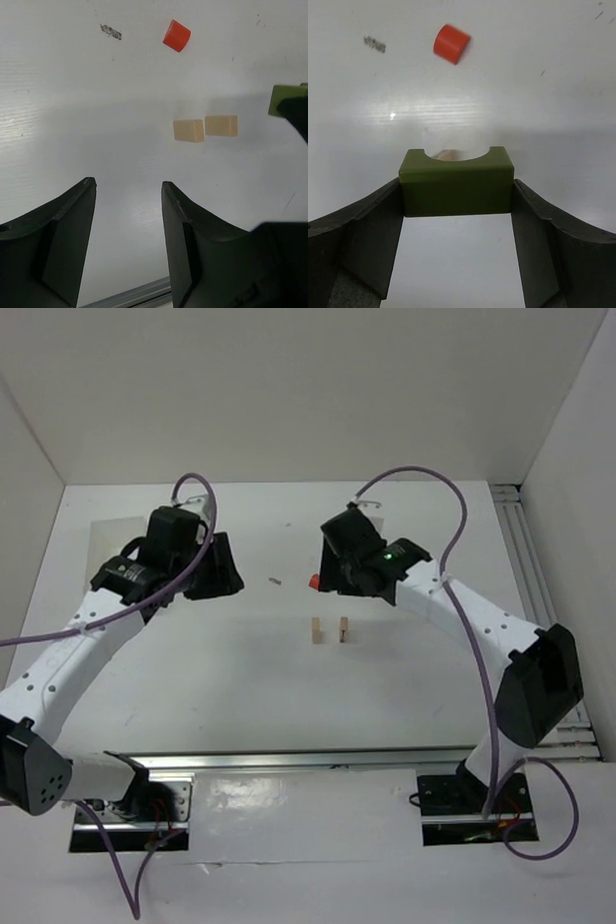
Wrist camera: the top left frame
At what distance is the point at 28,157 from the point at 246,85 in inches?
14.34

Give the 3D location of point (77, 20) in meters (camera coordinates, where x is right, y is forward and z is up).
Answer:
(-0.099, 0.320, 0.174)

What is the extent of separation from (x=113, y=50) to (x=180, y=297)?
0.33 meters

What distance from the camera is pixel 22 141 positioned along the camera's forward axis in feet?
1.01

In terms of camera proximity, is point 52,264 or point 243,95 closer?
point 52,264

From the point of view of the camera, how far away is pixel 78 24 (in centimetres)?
32.2

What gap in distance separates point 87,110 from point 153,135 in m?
0.10

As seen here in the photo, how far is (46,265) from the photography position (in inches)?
2.78

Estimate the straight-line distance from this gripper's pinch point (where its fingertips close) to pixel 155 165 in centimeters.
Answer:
23.8

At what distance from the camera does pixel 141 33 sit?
1.170ft

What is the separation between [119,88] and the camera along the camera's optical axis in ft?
1.16

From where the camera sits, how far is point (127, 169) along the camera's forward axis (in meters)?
0.37

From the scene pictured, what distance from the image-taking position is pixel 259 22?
0.44 m

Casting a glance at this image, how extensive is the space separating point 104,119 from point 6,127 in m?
0.12

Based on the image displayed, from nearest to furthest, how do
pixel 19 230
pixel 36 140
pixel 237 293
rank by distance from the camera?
pixel 237 293 → pixel 19 230 → pixel 36 140

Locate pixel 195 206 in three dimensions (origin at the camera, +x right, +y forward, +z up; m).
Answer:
(0.017, 0.103, -0.021)

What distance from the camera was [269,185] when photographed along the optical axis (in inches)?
19.17

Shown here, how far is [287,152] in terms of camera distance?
0.50 meters

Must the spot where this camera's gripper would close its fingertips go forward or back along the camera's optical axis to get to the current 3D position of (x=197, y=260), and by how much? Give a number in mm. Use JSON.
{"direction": "back", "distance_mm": 85}

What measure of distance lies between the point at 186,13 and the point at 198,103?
13.4 cm

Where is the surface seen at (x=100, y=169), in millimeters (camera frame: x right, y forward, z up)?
(-76, 353, -21)

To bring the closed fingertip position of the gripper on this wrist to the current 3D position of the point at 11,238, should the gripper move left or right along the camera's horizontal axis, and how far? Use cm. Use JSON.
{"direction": "left", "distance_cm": 1.8}

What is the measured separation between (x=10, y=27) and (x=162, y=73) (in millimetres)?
206

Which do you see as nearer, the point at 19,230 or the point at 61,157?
the point at 19,230

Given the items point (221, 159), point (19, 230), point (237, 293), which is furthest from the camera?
point (221, 159)

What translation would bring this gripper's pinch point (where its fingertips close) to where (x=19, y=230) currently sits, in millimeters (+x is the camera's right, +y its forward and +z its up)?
(-23, -78, -4)

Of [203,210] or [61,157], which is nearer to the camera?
[203,210]
